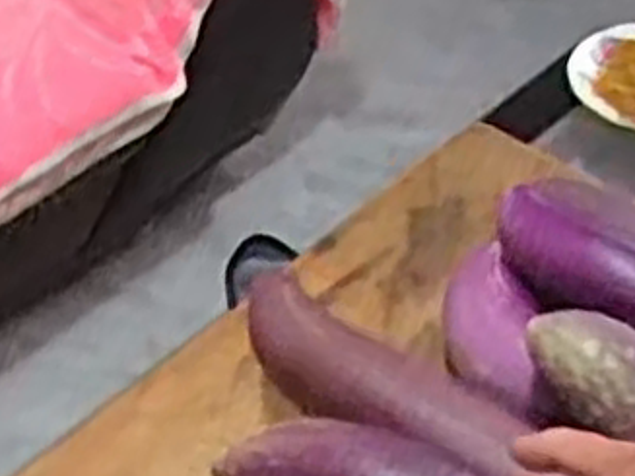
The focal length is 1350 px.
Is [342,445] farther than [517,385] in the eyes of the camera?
No

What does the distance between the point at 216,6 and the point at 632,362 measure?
126.7cm

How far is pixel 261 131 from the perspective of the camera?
1962mm

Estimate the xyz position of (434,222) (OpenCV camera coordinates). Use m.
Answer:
(0.071, -0.009, 0.820)

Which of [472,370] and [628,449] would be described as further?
[472,370]

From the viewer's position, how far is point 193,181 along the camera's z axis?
1.973 metres

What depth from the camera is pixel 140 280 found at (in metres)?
1.816

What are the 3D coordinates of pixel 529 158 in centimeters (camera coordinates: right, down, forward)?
(13.5, -5.1, 85.7)

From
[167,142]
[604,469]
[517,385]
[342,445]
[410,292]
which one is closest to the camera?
[604,469]

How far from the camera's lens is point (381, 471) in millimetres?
548

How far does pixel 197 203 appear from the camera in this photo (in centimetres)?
199.5

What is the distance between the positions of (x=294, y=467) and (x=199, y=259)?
130.4 cm

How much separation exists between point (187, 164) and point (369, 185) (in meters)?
0.284

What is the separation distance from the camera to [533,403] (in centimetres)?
67.3

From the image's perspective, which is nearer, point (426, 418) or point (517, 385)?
point (426, 418)

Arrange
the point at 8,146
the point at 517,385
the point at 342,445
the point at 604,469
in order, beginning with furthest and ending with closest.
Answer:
the point at 8,146 > the point at 517,385 > the point at 342,445 > the point at 604,469

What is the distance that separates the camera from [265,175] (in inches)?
79.24

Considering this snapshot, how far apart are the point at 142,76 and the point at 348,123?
1.505 feet

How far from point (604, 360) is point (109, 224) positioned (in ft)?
4.621

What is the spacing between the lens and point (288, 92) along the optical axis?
195.5 centimetres

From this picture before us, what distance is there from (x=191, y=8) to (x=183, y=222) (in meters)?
0.389

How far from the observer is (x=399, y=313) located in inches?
29.65

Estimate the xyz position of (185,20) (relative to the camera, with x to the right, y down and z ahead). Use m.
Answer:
(-0.167, -0.275, 1.718)
